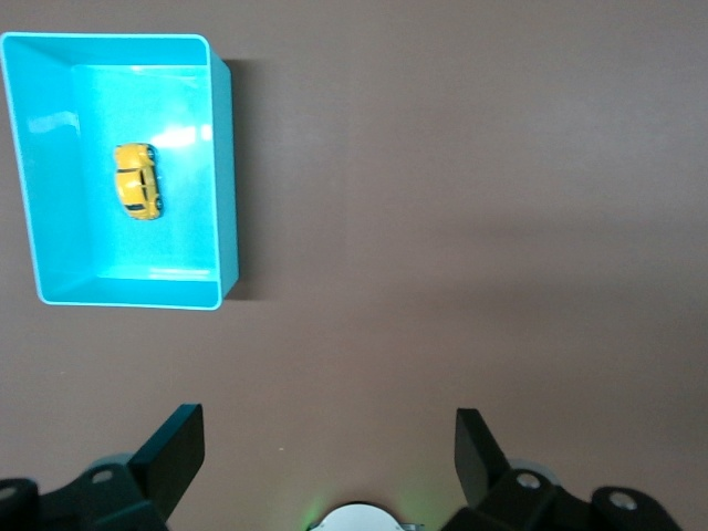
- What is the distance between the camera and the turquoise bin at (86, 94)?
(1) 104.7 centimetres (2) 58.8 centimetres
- (2) 58.8 centimetres
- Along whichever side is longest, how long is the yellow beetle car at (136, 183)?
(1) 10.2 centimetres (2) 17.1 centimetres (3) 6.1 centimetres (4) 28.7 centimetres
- (1) 10.2 centimetres
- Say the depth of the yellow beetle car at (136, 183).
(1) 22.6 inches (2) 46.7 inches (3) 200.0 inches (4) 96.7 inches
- (1) 22.6 inches
